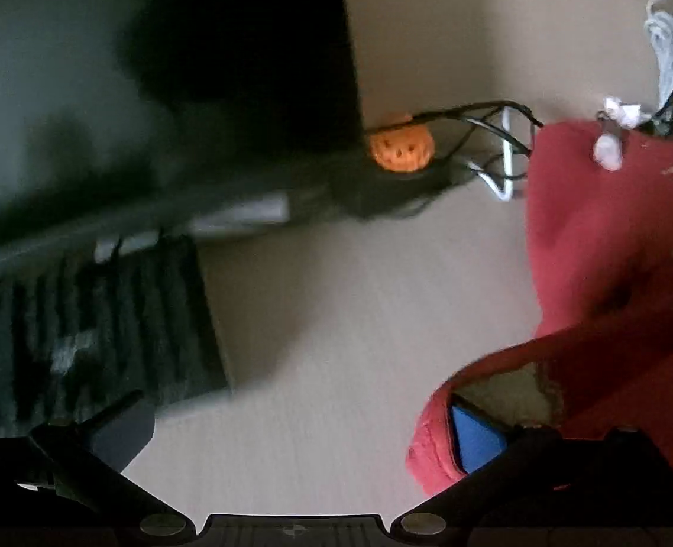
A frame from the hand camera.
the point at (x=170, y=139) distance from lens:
24.5 cm
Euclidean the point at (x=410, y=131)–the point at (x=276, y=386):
24.4 cm
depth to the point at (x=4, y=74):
18.3 cm
